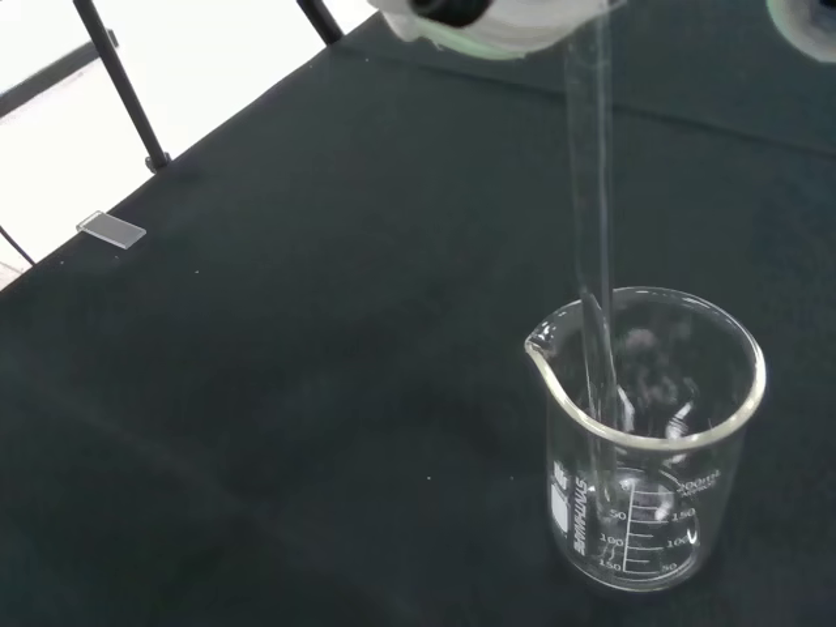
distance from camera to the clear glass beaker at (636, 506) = 255mm.
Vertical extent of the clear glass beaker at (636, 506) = 98mm.
